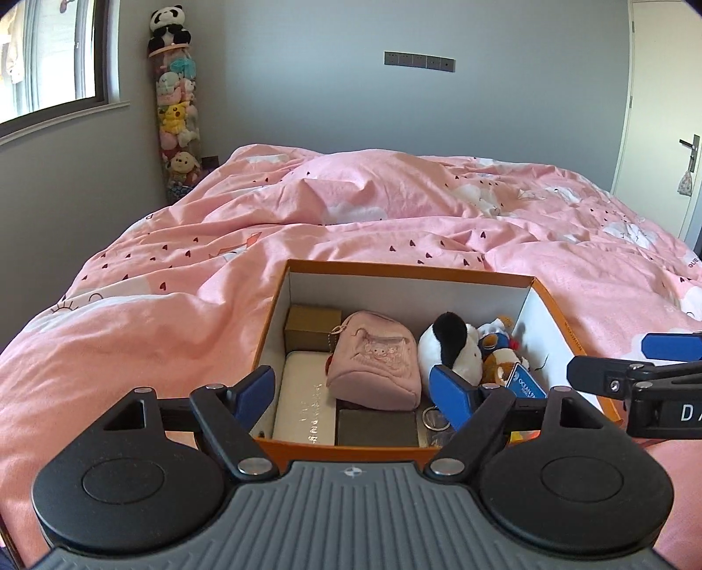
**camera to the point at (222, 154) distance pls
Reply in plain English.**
It's roughly 1910 mm from the lens.

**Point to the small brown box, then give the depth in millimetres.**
(311, 326), 343 mm

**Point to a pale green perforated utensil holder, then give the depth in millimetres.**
No pale green perforated utensil holder in view, so I can't say.

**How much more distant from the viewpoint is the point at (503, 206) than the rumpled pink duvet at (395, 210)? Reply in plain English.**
About 139 mm further away.

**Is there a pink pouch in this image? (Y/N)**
Y

